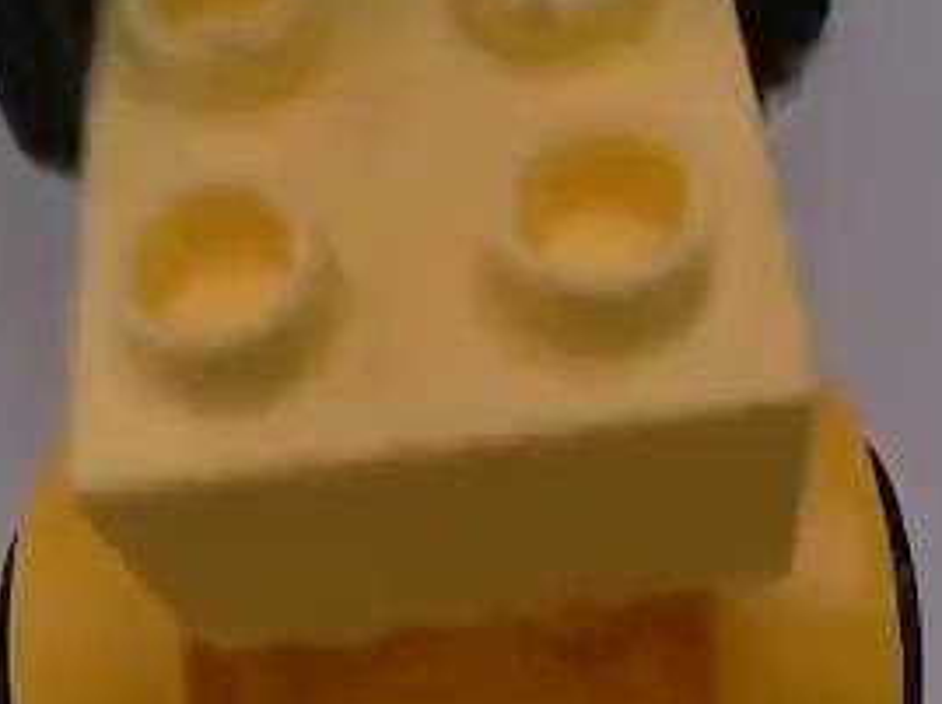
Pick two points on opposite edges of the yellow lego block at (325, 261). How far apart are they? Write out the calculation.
True size ≈ 3.2 cm
Endpoints: (77, 300), (776, 193)
Apparent size = √((776 - 77)² + (300 - 193)²) = 707 px
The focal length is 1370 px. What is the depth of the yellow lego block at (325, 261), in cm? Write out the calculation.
Distance from the camera = focal length × true size / apparent size = 1370 × 3.2 / 707 = 6.2 cm
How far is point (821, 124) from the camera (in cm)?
14.4
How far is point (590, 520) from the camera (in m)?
0.064
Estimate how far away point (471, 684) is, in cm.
8.9
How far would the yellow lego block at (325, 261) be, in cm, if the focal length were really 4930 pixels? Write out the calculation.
Distance from the camera = focal length × true size / apparent size = 4930 × 3.2 / 707 = 22.3 cm
